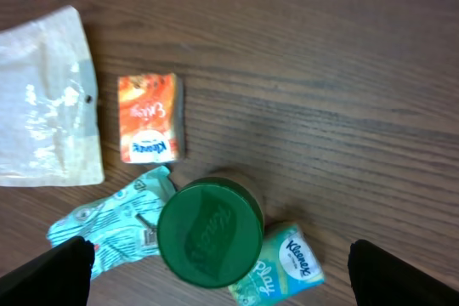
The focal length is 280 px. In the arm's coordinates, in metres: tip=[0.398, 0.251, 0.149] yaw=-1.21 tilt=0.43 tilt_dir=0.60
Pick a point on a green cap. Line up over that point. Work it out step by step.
Green cap: at (210, 226)
Spot straight below the gripper: (239, 209)
Gap right in the image ~ -0.017 m
Gap up in the image ~ -0.011 m
Image right, in the arm's axes = (cos(yaw), sin(yaw)) = (cos(-1.21), sin(-1.21)) = (0.353, -0.936)
Image up, in the arm's axes = (-sin(yaw), cos(yaw)) = (0.936, 0.353)
Move = gap right * image right + gap up * image up = -0.017 * (0.353, -0.936) + (-0.011) * (0.936, 0.353) = (-0.016, 0.012) m
New position = tip + move = (0.398, 0.251) + (-0.016, 0.012) = (0.382, 0.263) m
Distance to move = sqrt((-0.016)**2 + 0.012**2) = 0.02000 m
Lined up already (within 0.02 m)? 0.02000 >= 0.02, so no
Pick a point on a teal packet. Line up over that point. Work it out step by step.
Teal packet: at (114, 221)
Spot straight below the gripper: (239, 209)
Gap right in the image ~ -0.112 m
Gap up in the image ~ -0.027 m
Image right, in the arm's axes = (cos(yaw), sin(yaw)) = (cos(-1.21), sin(-1.21)) = (0.353, -0.936)
Image up, in the arm's axes = (-sin(yaw), cos(yaw)) = (0.936, 0.353)
Move = gap right * image right + gap up * image up = -0.112 * (0.353, -0.936) + (-0.027) * (0.936, 0.353) = (-0.065, 0.095) m
New position = tip + move = (0.398, 0.251) + (-0.065, 0.095) = (0.333, 0.346) m
Distance to move = sqrt((-0.065)**2 + 0.095**2) = 0.115 m
Lined up already (within 0.02 m)? 0.115 >= 0.02, so no
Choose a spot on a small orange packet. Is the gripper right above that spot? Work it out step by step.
Small orange packet: at (150, 92)
Spot straight below the gripper: (239, 209)
Gap right in the image ~ -0.079 m
Gap up in the image ~ 0.083 m
Image right, in the arm's axes = (cos(yaw), sin(yaw)) = (cos(-1.21), sin(-1.21)) = (0.353, -0.936)
Image up, in the arm's axes = (-sin(yaw), cos(yaw)) = (0.936, 0.353)
Move = gap right * image right + gap up * image up = -0.079 * (0.353, -0.936) + 0.083 * (0.936, 0.353) = (0.050, 0.103) m
New position = tip + move = (0.398, 0.251) + (0.050, 0.103) = (0.448, 0.354) m
Distance to move = sqrt(0.050**2 + 0.103**2) = 0.114 m
Lined up (within 0.02 m)? 0.114 >= 0.02, so no
